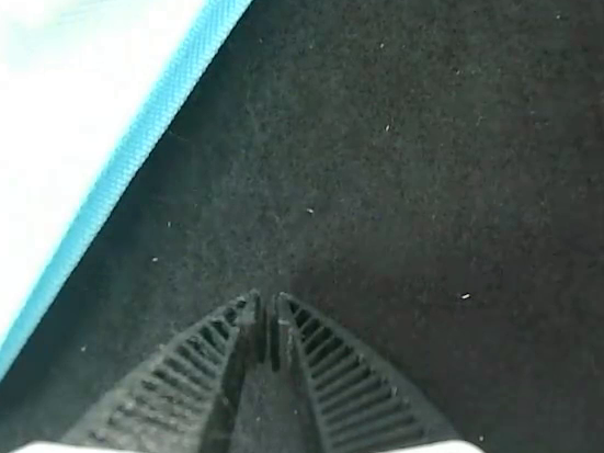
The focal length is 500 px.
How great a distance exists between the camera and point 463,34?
0.480 ft

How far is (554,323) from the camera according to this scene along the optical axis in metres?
0.139

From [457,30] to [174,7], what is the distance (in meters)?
0.084

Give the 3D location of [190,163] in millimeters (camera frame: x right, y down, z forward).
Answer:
(-34, -19, 153)

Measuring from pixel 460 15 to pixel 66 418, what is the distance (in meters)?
0.169

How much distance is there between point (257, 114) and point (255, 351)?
70 mm

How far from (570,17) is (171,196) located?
0.127m

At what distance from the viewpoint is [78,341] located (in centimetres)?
15.3

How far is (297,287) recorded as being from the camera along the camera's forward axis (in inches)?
5.78

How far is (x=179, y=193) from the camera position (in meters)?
0.152

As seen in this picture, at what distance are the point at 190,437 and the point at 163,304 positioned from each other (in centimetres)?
7.0

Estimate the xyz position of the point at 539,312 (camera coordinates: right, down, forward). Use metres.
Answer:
(0.066, 0.024, 0.139)

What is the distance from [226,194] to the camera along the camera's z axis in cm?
15.1

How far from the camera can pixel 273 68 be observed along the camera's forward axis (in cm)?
15.2

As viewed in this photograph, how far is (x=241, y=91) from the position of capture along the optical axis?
0.499 ft

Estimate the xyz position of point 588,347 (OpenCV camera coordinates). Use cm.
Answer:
(7.9, 3.3, 13.7)

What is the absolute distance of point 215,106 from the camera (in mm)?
152

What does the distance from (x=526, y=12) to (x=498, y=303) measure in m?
0.084

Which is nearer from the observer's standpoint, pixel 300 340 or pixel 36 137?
pixel 300 340
